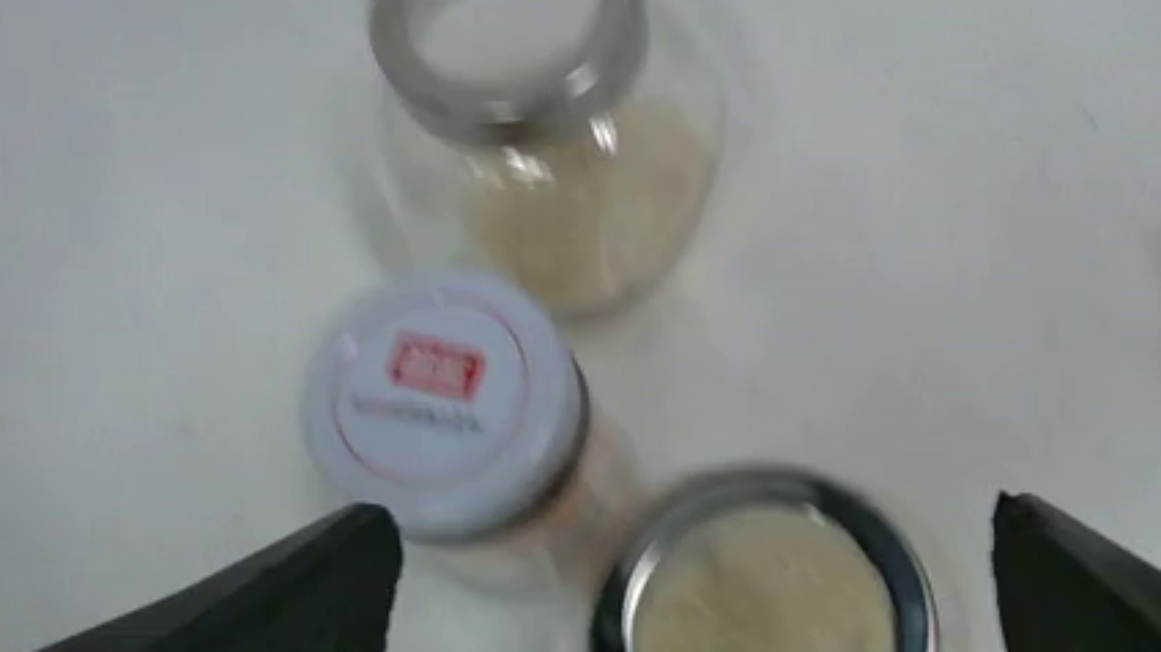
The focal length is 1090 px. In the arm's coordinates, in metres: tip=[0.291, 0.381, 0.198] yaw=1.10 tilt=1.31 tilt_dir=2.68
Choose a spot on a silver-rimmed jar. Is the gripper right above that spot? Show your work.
Silver-rimmed jar: pixel (768, 650)
Where the gripper would land: (725, 629)
Offset right in the image ≈ 0.009 m
Offset up in the image ≈ -0.004 m
Image right, in the arm's axes = (cos(yaw), sin(yaw)) = (cos(1.10), sin(1.10)) = (0.454, 0.891)
Image up, in the arm's axes = (-sin(yaw), cos(yaw)) = (-0.891, 0.454)
Move = offset right * image right + offset up * image up = 0.009 * (0.454, 0.891) + (-0.004) * (-0.891, 0.454) = (0.008, 0.006) m
Goal = tip + move = (0.291, 0.381) + (0.008, 0.006) = (0.299, 0.387) m
Distance to move = sqrt(0.008^2 + 0.006^2) = 0.010 m
Lined up (within 0.02 m)? 0.010 < 0.02, so yes
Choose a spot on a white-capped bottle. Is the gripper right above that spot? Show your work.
White-capped bottle: pixel (442, 401)
Where the gripper would land: (725, 629)
Offset right in the image ≈ -0.062 m
Offset up in the image ≈ 0.051 m
Image right, in the arm's axes = (cos(yaw), sin(yaw)) = (cos(1.10), sin(1.10)) = (0.454, 0.891)
Image up, in the arm's axes = (-sin(yaw), cos(yaw)) = (-0.891, 0.454)
Move = offset right * image right + offset up * image up = -0.062 * (0.454, 0.891) + 0.051 * (-0.891, 0.454) = (-0.074, -0.032) m
Goal = tip + move = (0.291, 0.381) + (-0.074, -0.032) = (0.217, 0.349) m
Distance to move = sqrt((-0.074)^2 + (-0.032)^2) = 0.081 m
Lined up (within 0.02 m)? 0.081 >= 0.02, so no
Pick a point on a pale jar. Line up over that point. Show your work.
Pale jar: pixel (521, 64)
Where the gripper would land: (725, 629)
Offset right in the image ≈ -0.048 m
Offset up in the image ≈ 0.137 m
Image right, in the arm's axes = (cos(yaw), sin(yaw)) = (cos(1.10), sin(1.10)) = (0.454, 0.891)
Image up, in the arm's axes = (-sin(yaw), cos(yaw)) = (-0.891, 0.454)
Move = offset right * image right + offset up * image up = -0.048 * (0.454, 0.891) + 0.137 * (-0.891, 0.454) = (-0.144, 0.019) m
Goal = tip + move = (0.291, 0.381) + (-0.144, 0.019) = (0.147, 0.400) m
Distance to move = sqrt((-0.144)^2 + 0.019^2) = 0.145 m
Lined up before moving (within 0.02 m)? 0.145 >= 0.02, so no
